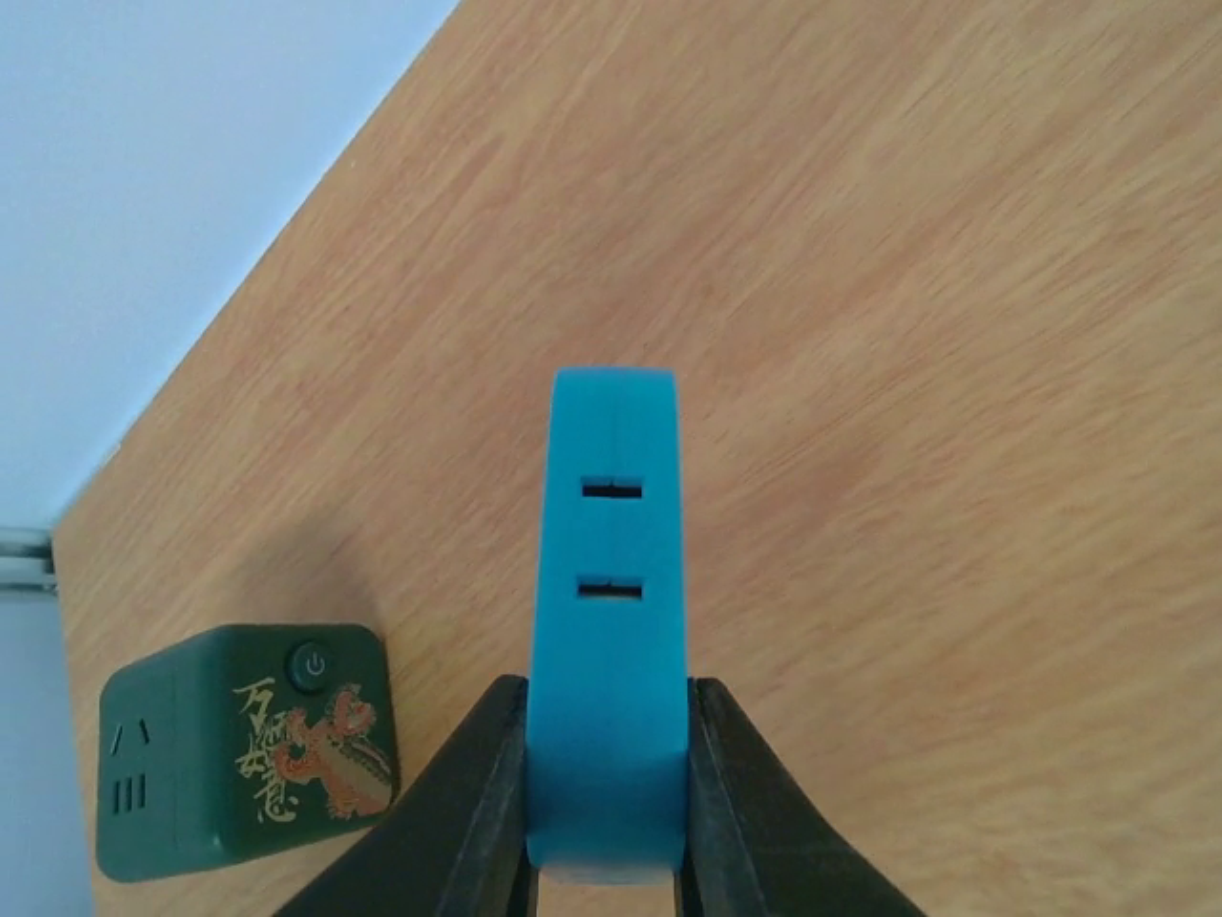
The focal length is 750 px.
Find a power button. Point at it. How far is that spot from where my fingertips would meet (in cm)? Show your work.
Where the fingertips would meet: pixel (609, 717), depth ≈ 9.5 cm
Power button: pixel (312, 663), depth ≈ 20.0 cm
Forward = object depth - fingertip depth = 20.0 - 9.5 = 10.5 cm
Right of the fingertips ≈ -7.9 cm
Down from the fingertips ≈ 2.3 cm
Total distance = sqrt(forward^2 + right^2 + down^2) = sqrt(10.5^2 + (-7.9)^2 + 2.3^2) = 13.3 cm
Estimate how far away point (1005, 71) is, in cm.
15.8
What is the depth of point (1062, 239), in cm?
14.6
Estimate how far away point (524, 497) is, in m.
0.209
